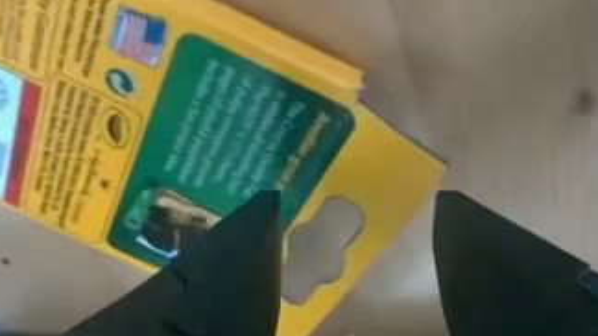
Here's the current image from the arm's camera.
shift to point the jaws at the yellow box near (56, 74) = 5.6 centimeters left, 2.4 centimeters up
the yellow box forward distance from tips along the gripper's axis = 1.1 centimeters
